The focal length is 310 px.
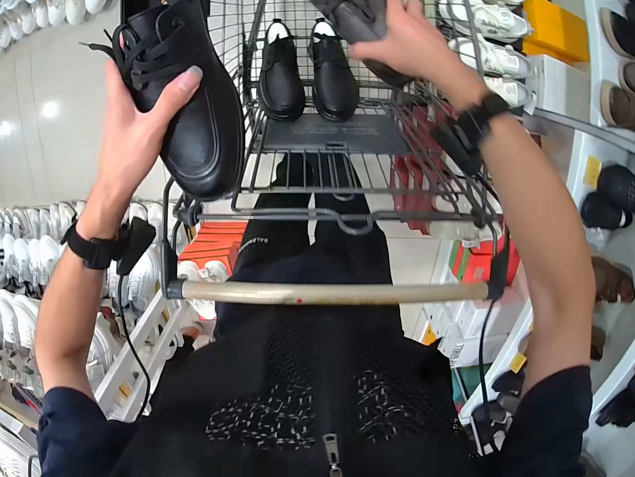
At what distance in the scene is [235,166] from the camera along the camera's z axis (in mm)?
291

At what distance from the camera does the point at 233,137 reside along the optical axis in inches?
11.03

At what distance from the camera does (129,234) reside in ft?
0.970

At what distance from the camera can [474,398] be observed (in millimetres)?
1075

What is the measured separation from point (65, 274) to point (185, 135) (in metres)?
0.193

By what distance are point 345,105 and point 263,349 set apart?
1.656ft

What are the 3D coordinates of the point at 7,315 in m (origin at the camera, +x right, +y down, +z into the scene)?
(-0.910, 0.253, 0.567)

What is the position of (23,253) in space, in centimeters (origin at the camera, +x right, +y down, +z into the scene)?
(-129.8, 8.5, 93.7)

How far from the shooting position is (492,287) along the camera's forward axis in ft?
1.422

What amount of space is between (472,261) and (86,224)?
140.0 centimetres

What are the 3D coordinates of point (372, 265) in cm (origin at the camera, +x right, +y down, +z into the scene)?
(10.6, 5.1, 59.1)

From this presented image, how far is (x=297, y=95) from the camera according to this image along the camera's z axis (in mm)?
599

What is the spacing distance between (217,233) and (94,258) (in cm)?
101.8

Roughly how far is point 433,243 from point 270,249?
1.433 meters

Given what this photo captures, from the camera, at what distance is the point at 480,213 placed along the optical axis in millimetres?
428

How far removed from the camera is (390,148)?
54.3cm

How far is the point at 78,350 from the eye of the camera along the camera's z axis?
0.266m

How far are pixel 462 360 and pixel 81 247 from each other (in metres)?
1.523
